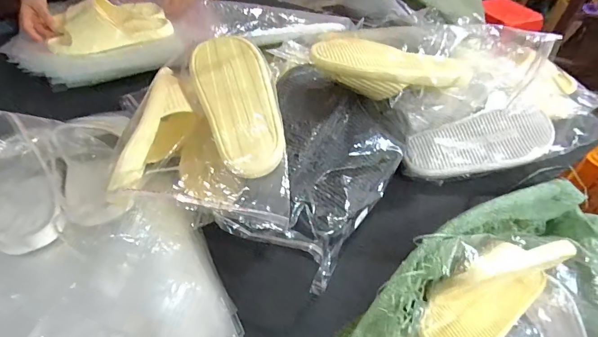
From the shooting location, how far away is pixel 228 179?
0.365m

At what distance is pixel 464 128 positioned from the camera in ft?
1.995

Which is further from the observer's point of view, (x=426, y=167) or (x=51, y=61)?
(x=51, y=61)

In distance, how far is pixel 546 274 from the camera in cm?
60.8

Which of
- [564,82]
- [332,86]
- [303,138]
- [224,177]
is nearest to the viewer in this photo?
[224,177]

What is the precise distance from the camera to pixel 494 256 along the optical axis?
1.714ft

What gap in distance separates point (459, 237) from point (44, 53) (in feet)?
2.757

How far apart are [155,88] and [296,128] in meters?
0.210

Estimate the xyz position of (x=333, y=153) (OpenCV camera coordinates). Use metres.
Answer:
(0.051, -0.021, 0.523)

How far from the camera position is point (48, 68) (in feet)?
2.256

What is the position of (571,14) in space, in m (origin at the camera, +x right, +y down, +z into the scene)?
(1.474, -0.830, 1.923)

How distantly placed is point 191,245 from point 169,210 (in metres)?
0.053

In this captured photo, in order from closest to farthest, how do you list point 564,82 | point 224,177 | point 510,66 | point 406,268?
point 224,177
point 406,268
point 510,66
point 564,82

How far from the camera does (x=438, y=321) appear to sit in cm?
56.6

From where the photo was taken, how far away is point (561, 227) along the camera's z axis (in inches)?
25.64

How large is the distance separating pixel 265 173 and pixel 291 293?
0.523 feet

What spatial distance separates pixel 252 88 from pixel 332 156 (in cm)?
15.0

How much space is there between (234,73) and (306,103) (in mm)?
116

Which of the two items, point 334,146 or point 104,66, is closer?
point 334,146

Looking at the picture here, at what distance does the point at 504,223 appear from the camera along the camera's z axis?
59.4 cm

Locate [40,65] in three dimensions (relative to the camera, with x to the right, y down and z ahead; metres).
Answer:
(-0.499, -0.199, 0.686)

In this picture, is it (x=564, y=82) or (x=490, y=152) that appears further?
(x=564, y=82)

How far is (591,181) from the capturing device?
1.273m
